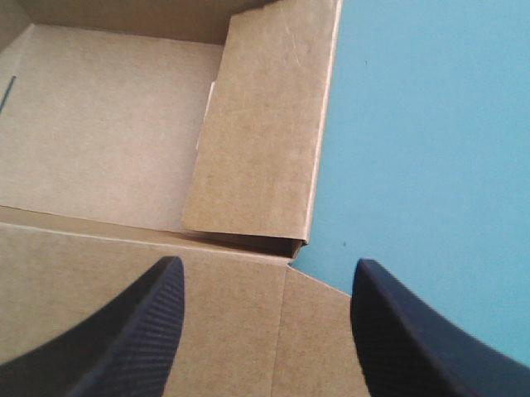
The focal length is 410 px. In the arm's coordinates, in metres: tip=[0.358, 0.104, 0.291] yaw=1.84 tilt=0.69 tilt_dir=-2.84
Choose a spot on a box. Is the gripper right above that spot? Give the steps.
Box: pixel (137, 161)
Going straight down, the gripper lands at: (269, 300)
Gap right in the image ≈ -0.115 m
Gap up in the image ≈ 0.116 m
Image right, in the arm's axes = (cos(yaw), sin(yaw)) = (cos(1.84), sin(1.84)) = (-0.266, 0.964)
Image up, in the arm's axes = (-sin(yaw), cos(yaw)) = (-0.964, -0.266)
Move = gap right × image right + gap up × image up = -0.115 × (-0.266, 0.964) + 0.116 × (-0.964, -0.266) = (-0.081, -0.142) m
Target = tip + move = (0.358, 0.104) + (-0.081, -0.142) = (0.277, -0.038) m
Length of the move = √((-0.081)² + (-0.142)²) = 0.163 m
Lined up (within 0.02 m)? 0.163 ≥ 0.02, so no
